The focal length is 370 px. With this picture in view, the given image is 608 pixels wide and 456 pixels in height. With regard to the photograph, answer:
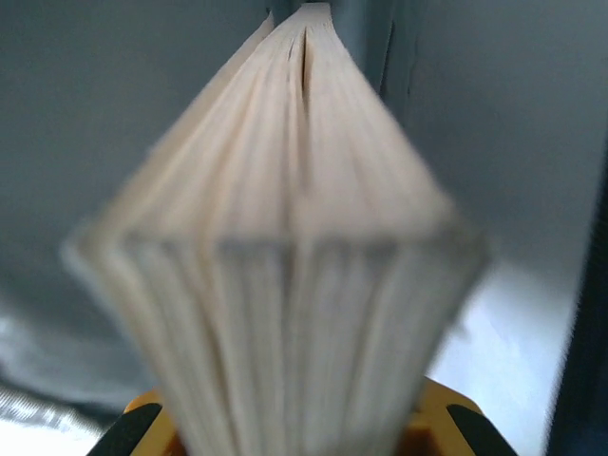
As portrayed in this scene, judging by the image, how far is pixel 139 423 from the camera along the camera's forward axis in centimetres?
5.8

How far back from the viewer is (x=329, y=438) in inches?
2.12

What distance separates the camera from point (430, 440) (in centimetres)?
5.4

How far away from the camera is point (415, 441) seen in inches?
2.22

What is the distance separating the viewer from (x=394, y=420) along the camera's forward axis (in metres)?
0.059

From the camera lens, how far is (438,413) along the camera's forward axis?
6.1 cm

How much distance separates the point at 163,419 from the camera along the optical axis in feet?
0.193
